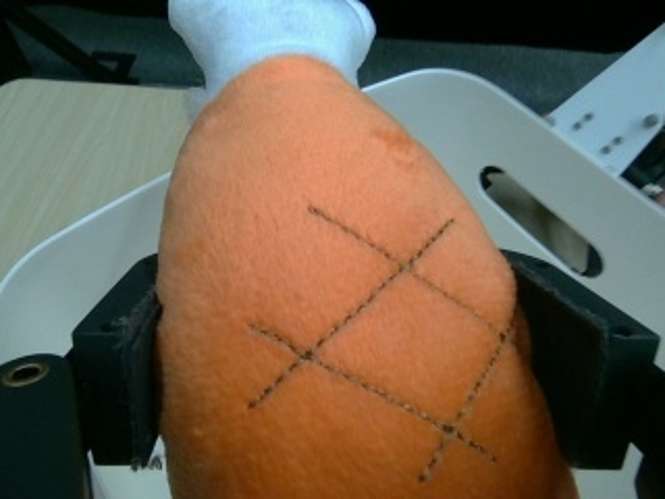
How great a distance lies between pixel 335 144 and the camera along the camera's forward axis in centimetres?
7.6

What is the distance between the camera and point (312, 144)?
7.5 cm

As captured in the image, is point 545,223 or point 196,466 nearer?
point 196,466

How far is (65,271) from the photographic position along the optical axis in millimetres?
175

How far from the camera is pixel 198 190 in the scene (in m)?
0.075

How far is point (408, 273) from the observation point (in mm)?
71

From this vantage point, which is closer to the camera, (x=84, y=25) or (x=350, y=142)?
(x=350, y=142)

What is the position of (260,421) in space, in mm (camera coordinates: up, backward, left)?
(-24, -62, 10)

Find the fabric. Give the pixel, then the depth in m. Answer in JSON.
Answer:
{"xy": [331, 312], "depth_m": 0.066}

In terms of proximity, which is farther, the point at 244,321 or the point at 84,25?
the point at 84,25

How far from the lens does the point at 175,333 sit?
70 millimetres

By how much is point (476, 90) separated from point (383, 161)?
0.193 meters

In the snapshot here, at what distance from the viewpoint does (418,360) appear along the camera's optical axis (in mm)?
67

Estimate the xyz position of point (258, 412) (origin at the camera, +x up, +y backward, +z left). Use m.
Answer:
(-0.023, -0.062, 0.010)

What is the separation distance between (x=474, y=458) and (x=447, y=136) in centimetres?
23.0

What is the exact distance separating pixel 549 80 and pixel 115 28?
5.029ft

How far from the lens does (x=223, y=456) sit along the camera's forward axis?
62mm

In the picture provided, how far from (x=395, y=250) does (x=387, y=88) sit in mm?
187
